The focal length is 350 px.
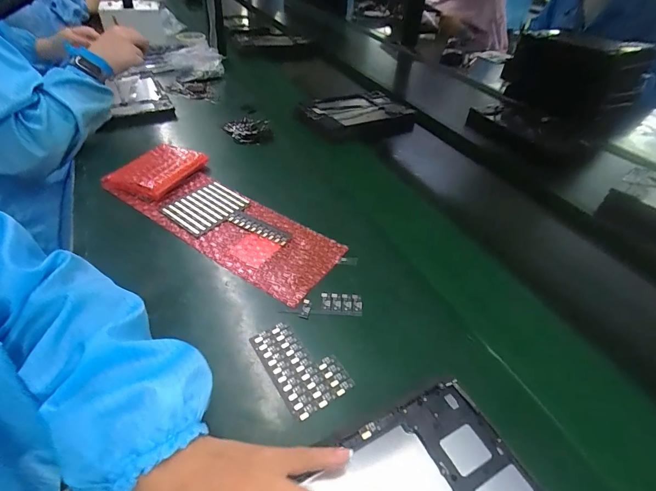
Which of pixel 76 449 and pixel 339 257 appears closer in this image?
pixel 76 449

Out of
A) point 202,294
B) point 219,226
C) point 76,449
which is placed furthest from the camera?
point 219,226

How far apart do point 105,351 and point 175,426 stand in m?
0.074

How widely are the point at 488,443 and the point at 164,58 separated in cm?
103.0

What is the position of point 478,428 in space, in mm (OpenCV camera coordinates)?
(122, 149, 287)

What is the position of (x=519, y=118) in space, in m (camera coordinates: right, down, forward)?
(0.451, -0.300, 0.834)

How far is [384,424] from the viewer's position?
0.932 ft

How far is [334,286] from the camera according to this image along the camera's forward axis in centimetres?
40.9

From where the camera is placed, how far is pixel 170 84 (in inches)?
33.57

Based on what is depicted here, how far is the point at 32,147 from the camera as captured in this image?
1.748 feet

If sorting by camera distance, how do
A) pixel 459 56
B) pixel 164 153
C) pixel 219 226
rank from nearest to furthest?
pixel 219 226 → pixel 164 153 → pixel 459 56

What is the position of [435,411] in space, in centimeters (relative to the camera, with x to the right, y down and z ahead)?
(8.9, 13.8, 29.4)

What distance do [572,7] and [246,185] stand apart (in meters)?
1.249

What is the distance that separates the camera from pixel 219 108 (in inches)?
31.03

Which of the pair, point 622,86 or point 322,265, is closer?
point 322,265

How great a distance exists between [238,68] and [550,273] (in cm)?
103.4

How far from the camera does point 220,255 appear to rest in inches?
17.48

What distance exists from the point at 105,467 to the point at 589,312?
488 millimetres

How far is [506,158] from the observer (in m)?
0.790

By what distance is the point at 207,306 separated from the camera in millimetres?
393

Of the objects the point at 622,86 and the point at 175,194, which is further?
the point at 622,86

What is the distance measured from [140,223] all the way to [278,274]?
21.6 cm

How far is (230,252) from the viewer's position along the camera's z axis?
1.453ft
